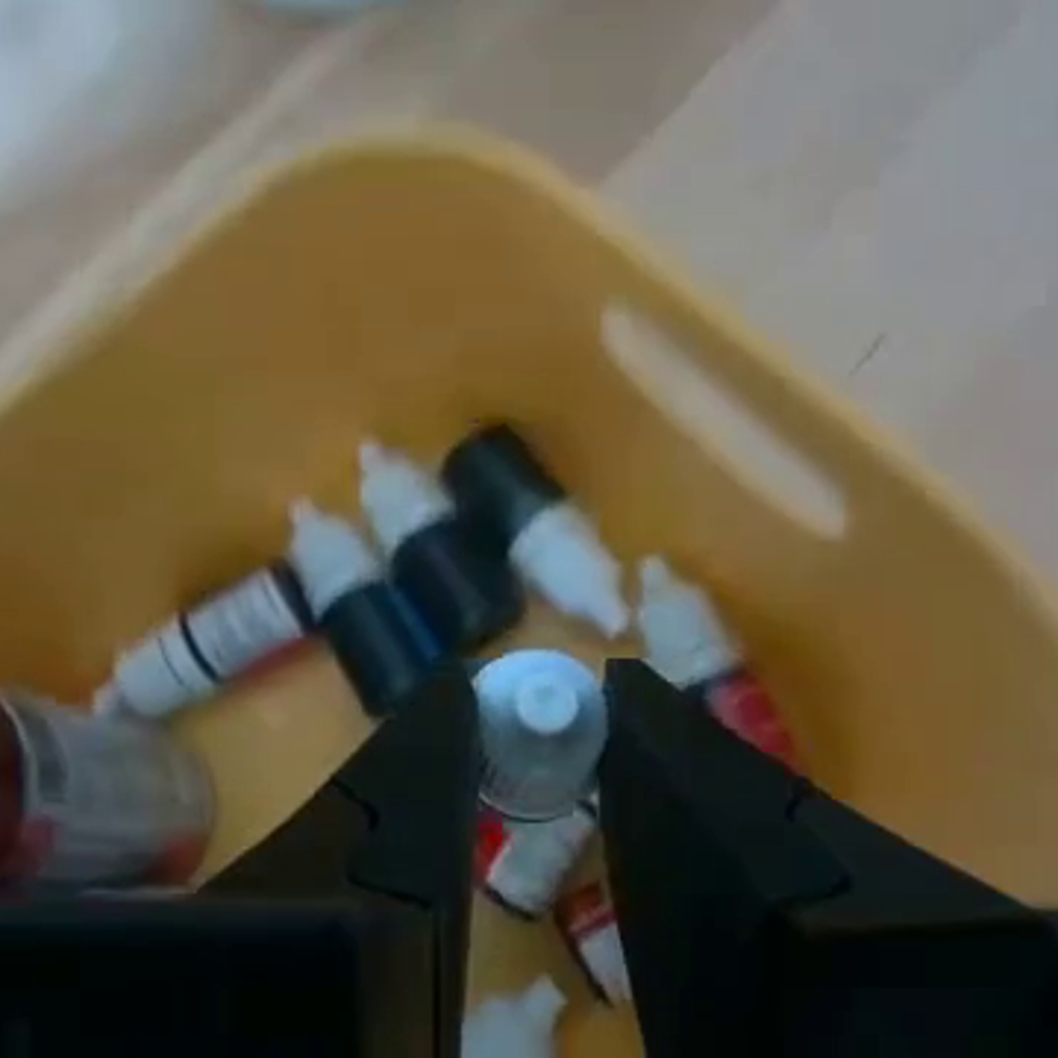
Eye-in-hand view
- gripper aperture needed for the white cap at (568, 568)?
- 0.6 inches.
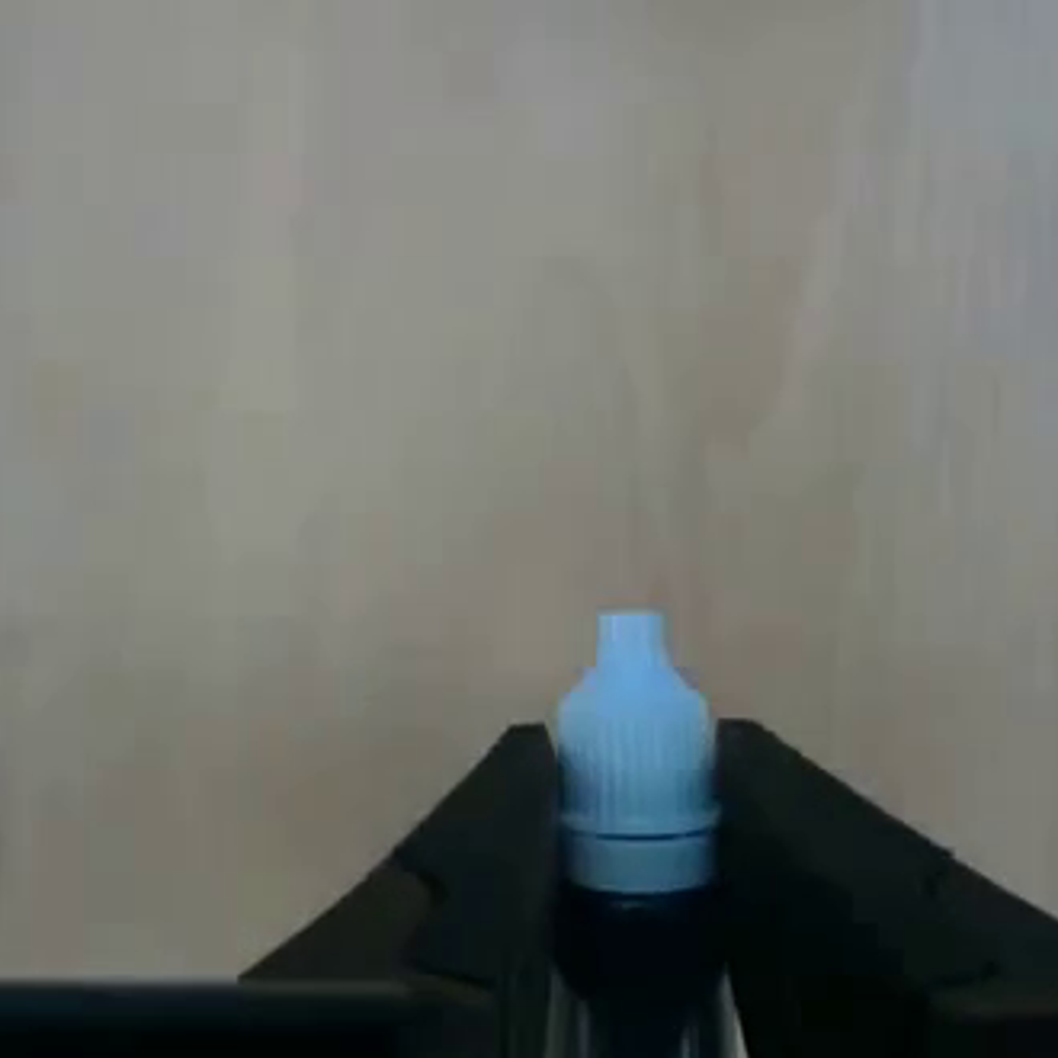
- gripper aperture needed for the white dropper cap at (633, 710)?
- 0.5 inches.
